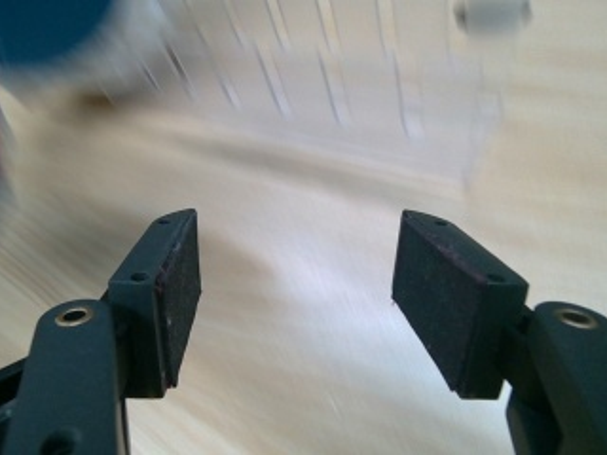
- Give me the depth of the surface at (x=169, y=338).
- 2.8 in
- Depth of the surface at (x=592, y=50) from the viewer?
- 10.5 in
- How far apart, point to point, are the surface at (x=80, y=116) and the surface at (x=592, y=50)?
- 14.8 in
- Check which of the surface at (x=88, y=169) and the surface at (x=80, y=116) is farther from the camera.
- the surface at (x=80, y=116)
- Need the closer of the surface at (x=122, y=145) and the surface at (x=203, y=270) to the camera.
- the surface at (x=203, y=270)
